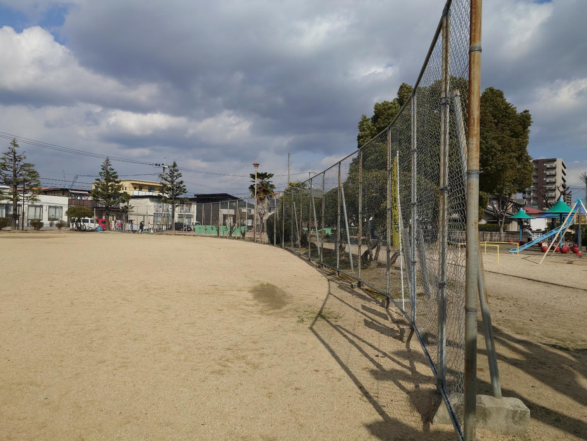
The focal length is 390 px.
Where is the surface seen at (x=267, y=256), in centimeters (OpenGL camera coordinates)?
(-91, -126, -1363)

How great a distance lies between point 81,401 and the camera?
284cm

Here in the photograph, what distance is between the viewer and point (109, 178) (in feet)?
144

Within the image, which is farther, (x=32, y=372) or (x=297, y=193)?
(x=297, y=193)

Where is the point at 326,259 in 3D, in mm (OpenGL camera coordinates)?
(955, -1112, -11234)

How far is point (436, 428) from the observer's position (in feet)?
8.46

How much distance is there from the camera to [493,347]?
262 centimetres

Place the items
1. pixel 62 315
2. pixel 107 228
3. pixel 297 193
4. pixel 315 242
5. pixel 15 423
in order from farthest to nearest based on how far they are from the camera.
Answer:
1. pixel 107 228
2. pixel 297 193
3. pixel 315 242
4. pixel 62 315
5. pixel 15 423

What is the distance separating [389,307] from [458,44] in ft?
14.5

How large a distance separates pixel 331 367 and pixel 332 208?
6.74 metres

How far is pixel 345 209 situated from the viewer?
8281mm

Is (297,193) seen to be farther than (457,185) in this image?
Yes

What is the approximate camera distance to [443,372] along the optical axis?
2.75 metres

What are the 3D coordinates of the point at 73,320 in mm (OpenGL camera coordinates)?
(-2757, -1256, -4883)

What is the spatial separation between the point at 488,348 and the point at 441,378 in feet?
1.31

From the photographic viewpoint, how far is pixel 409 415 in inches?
108

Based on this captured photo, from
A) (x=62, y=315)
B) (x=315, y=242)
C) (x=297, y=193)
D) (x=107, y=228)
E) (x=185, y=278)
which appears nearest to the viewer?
(x=62, y=315)

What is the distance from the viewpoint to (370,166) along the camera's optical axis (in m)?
7.30

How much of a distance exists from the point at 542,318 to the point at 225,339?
4491 millimetres

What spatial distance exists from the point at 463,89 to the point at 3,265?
10.9 metres

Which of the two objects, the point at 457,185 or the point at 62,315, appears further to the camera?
the point at 62,315

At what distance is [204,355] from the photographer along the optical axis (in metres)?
3.86

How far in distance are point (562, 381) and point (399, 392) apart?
147 centimetres
